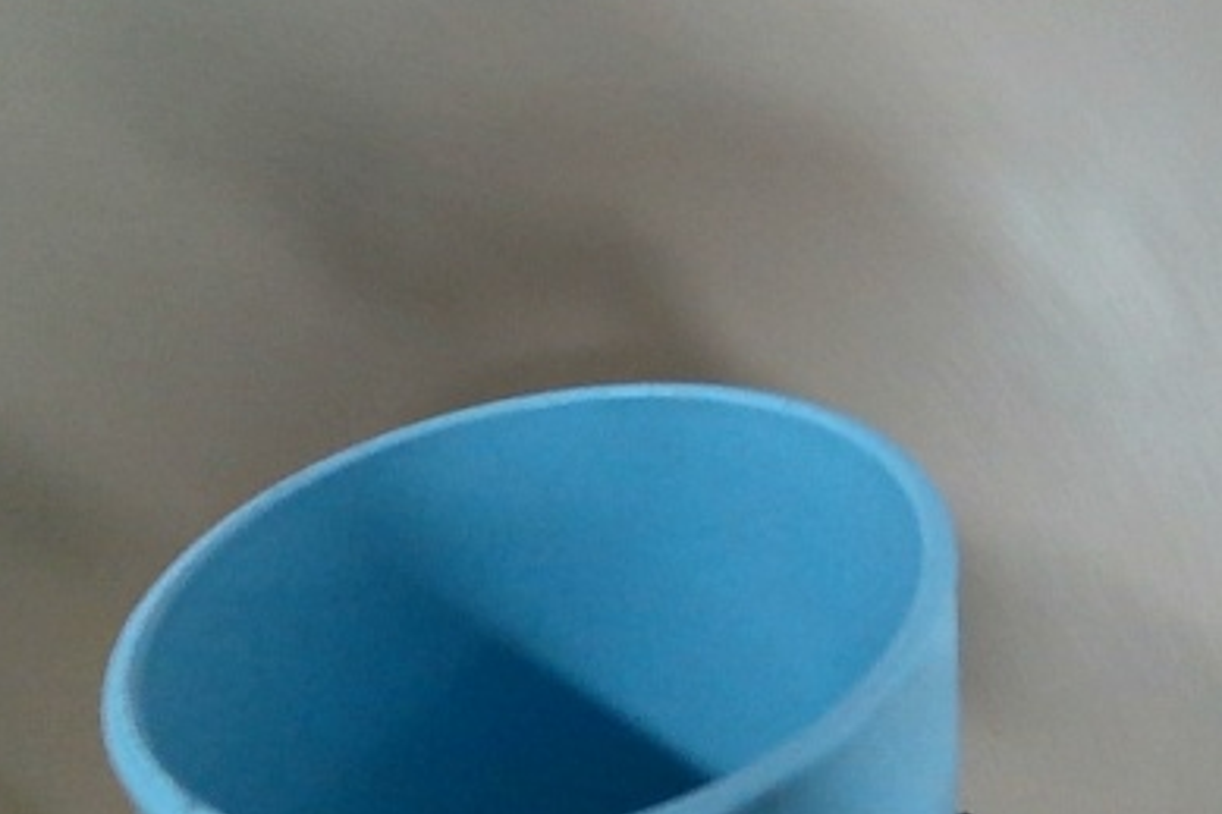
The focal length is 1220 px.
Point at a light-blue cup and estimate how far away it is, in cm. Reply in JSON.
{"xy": [535, 733], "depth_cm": 15.2}
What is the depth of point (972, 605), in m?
0.211
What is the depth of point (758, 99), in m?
0.198
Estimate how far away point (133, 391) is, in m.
0.216
